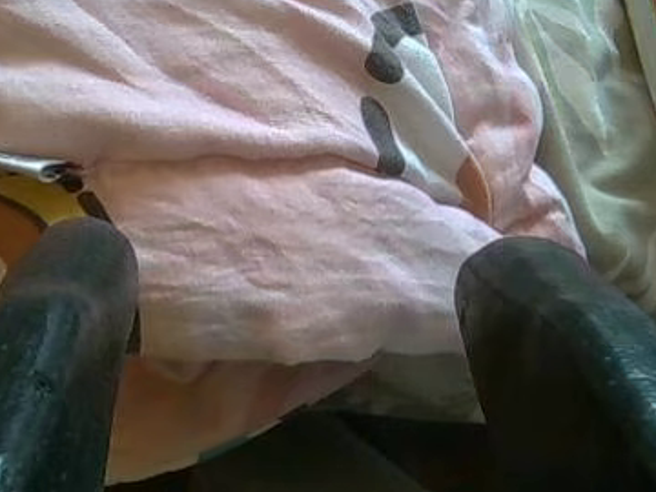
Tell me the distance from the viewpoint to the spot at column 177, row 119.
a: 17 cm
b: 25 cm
a
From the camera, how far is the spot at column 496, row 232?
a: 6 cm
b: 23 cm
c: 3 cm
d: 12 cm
b
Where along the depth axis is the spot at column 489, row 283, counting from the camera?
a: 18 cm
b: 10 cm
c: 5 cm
b
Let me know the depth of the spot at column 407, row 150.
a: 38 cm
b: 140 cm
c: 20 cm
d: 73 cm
c
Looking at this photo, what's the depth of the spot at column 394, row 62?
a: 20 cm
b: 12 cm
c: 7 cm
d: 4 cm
a
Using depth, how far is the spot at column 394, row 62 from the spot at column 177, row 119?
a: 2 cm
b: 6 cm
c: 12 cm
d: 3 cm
b
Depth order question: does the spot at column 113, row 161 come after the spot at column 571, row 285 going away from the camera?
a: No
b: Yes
b
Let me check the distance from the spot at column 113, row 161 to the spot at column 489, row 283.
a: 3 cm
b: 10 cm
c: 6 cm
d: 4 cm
b
